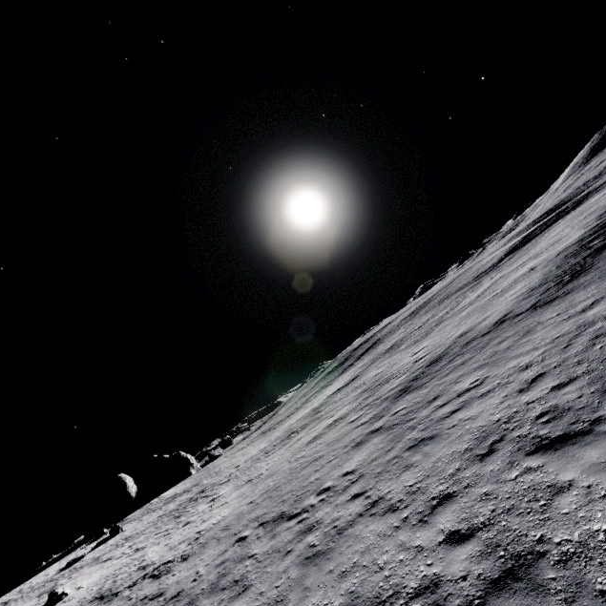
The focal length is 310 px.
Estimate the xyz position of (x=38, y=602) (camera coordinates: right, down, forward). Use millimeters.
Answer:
(-20481, 23275, 23639)

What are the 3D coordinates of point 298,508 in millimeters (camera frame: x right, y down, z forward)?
(-162, 7191, 10669)

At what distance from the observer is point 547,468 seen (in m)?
4.96

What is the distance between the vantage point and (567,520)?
3.98 metres

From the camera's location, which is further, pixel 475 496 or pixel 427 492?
pixel 427 492

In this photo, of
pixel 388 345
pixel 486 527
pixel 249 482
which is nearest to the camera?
pixel 486 527

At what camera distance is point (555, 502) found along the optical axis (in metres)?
4.32

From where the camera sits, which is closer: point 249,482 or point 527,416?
point 527,416

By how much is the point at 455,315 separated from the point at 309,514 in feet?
68.2

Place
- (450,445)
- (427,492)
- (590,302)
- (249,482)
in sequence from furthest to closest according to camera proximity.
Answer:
(249,482) > (590,302) > (450,445) > (427,492)

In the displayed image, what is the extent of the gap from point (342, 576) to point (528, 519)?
3.65 meters

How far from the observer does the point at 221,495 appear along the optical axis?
76.7ft

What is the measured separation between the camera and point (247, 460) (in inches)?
1391

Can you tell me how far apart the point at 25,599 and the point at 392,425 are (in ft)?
128

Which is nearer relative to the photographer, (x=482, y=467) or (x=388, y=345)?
(x=482, y=467)

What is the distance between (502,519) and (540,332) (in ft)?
25.4

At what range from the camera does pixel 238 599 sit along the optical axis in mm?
7647

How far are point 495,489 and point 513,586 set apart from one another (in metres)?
1.80

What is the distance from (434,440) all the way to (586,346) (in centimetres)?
436

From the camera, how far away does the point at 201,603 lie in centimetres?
865

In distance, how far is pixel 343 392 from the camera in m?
32.8

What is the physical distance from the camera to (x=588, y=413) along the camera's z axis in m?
5.43

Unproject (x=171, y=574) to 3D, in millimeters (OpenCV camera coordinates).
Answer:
(-5500, 11355, 12755)
